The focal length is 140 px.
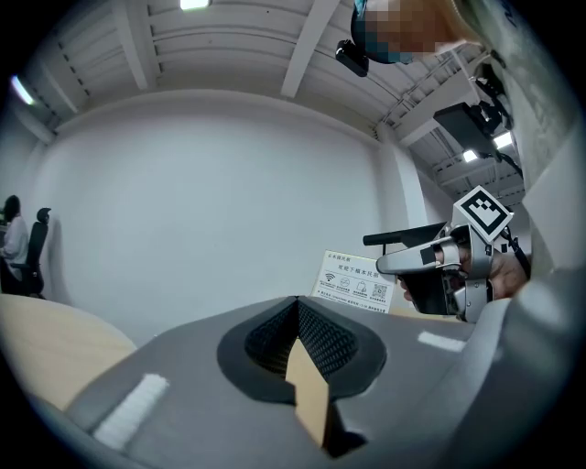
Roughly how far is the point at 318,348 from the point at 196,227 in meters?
1.00

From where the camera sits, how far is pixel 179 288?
0.72m

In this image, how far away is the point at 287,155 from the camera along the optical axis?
109.1cm

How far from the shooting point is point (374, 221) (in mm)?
1308

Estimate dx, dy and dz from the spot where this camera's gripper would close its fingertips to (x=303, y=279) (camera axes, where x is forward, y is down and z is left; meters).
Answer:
(0.885, 0.297, -0.066)

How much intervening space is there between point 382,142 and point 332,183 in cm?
115.0

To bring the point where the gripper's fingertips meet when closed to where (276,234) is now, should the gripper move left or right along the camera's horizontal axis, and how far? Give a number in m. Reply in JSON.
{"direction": "left", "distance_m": 0.126}

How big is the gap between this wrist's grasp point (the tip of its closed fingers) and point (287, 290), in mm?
914

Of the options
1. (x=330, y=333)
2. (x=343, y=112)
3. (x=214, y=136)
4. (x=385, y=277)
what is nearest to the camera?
(x=330, y=333)

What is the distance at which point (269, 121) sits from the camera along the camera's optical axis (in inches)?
42.77

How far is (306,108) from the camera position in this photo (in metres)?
1.14

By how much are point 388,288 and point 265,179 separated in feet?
3.40

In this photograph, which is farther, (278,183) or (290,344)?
(278,183)

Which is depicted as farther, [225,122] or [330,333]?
[225,122]

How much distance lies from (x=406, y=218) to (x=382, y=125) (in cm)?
137.7

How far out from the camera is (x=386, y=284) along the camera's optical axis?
15.9 centimetres

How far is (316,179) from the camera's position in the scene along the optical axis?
1143 mm

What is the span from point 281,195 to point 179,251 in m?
0.82

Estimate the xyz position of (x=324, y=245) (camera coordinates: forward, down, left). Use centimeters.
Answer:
(108.5, 9.7, -24.8)

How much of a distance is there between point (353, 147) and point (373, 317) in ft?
5.90

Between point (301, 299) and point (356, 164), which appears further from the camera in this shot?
point (356, 164)

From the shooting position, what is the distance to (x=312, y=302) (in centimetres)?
9.8

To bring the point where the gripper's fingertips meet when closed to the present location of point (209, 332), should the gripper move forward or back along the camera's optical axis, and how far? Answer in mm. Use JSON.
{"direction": "back", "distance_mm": 52}

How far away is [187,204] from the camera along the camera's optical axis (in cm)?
80.9

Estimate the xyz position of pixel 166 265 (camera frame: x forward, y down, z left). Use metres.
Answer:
(0.715, 0.216, 0.848)

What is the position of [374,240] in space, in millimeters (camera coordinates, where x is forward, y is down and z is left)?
(505, 30, -325)

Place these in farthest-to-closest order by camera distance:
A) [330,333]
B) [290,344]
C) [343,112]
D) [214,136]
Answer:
[343,112] → [214,136] → [290,344] → [330,333]
